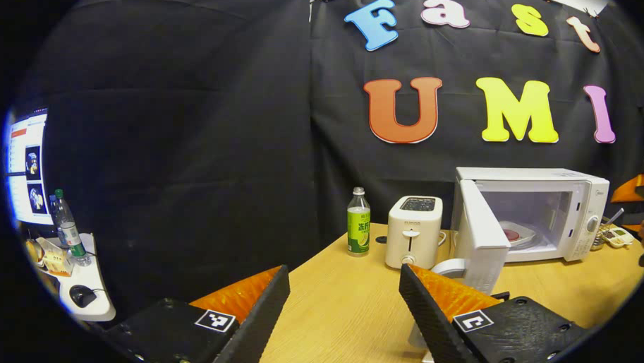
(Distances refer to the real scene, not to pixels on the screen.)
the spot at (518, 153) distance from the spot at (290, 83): 91.6 cm.
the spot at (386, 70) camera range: 77.4 cm.
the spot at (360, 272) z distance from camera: 45.7 cm.
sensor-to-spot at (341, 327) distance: 28.4 cm.
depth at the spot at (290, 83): 79.6 cm.
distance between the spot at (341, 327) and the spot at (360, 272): 18.5 cm.
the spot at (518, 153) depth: 57.5 cm.
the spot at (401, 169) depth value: 78.9 cm.
